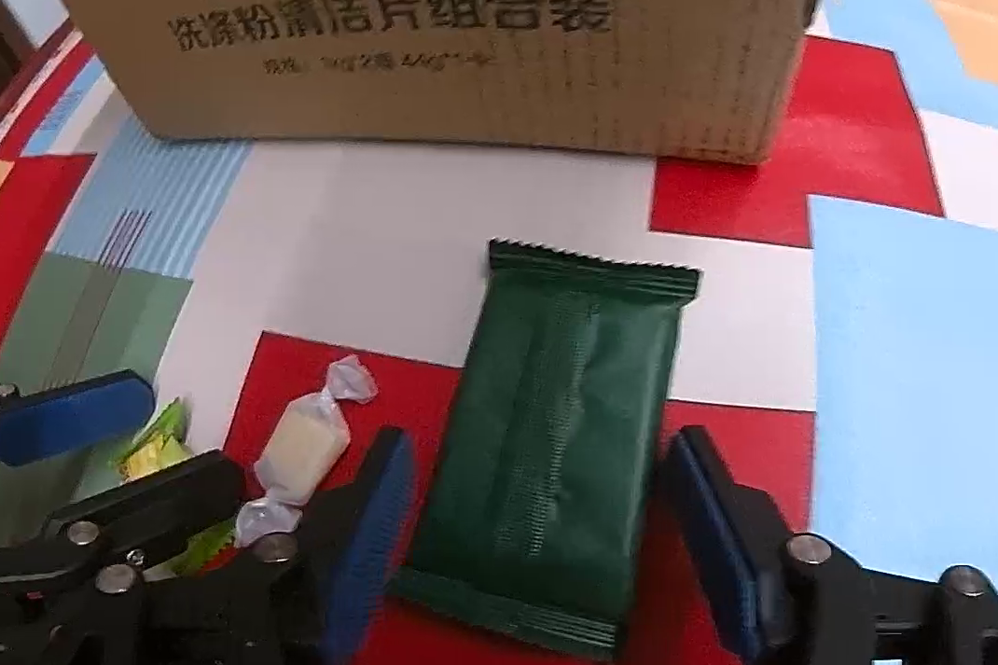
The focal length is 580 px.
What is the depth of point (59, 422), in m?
0.11
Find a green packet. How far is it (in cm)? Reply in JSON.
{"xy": [530, 526], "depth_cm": 11.2}
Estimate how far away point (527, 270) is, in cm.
14.3
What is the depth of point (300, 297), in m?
0.15
